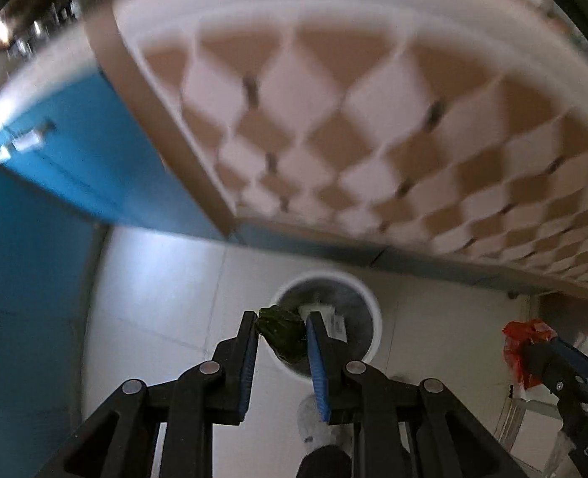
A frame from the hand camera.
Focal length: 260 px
From the lens, the spot at pixel (334, 365) is about 8.0 cm away.
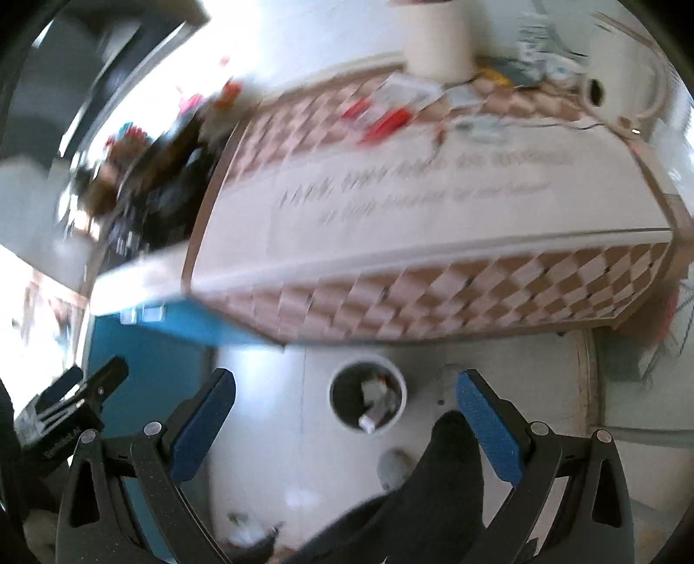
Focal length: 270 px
From the lens, the spot at pixel (283, 201) is about 43.7 cm away.
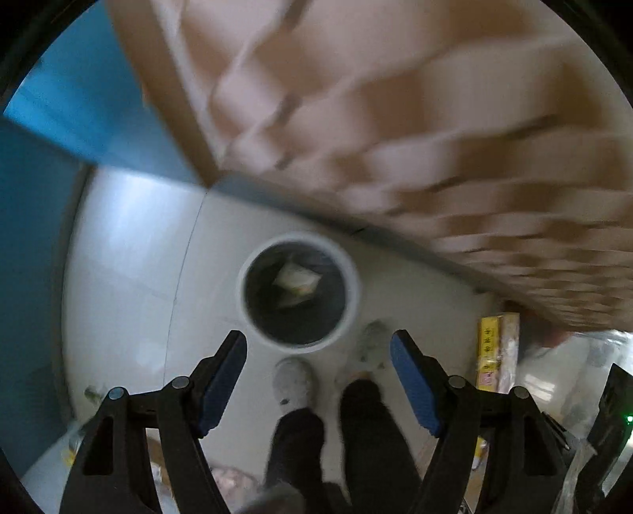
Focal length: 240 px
From the lens, the spot at pixel (225, 199) is about 74.7 cm away.
